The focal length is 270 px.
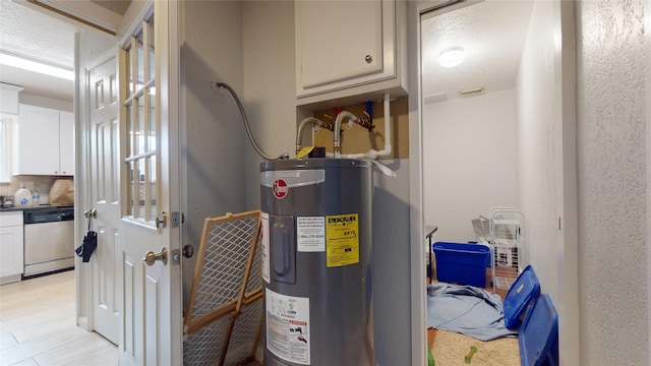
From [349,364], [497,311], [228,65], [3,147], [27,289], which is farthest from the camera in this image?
[3,147]

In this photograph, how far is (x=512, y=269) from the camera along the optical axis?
325cm

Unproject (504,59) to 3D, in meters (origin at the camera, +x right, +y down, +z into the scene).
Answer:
(1.91, -1.32, 2.86)

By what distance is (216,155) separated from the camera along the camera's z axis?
5.52 ft

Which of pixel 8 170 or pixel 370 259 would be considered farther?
pixel 8 170

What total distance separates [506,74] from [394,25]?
299 centimetres

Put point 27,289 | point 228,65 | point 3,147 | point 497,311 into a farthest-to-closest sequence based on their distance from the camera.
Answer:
point 3,147, point 27,289, point 497,311, point 228,65

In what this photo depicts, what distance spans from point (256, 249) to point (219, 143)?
71cm

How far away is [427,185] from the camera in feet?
14.8

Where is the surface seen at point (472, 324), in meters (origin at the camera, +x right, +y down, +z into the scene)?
(1.21, 1.17, 2.21)

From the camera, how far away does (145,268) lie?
1.26m

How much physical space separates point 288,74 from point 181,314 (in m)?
1.38

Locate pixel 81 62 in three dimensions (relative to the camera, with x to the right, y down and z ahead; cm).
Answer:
(-209, -103, 229)

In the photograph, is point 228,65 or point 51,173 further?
point 51,173

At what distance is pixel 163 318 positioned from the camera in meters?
1.11

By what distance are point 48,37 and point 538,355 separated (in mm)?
4380

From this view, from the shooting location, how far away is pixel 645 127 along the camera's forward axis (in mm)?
548

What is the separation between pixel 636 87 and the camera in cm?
59

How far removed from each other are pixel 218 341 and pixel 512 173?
419cm

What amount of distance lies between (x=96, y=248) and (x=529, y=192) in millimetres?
3857

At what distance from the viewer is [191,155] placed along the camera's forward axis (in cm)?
156

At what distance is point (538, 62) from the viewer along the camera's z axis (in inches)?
76.6

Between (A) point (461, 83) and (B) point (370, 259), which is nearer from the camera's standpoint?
(B) point (370, 259)
